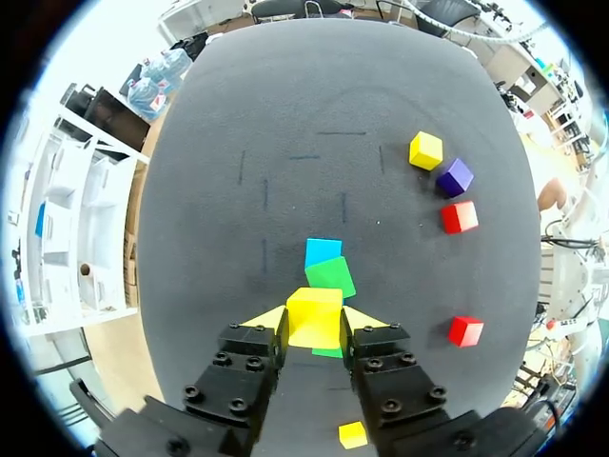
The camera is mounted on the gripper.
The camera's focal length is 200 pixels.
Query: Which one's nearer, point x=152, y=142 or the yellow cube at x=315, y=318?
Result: Looks like the yellow cube at x=315, y=318.
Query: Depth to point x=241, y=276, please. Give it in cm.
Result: I'd estimate 20.4 cm.
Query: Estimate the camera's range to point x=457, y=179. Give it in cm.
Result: Maybe 17.0 cm.
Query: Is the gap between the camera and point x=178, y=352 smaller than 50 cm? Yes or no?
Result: Yes.
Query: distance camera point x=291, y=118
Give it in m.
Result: Maybe 0.221 m.
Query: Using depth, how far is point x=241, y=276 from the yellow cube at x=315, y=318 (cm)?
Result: ~12.9 cm
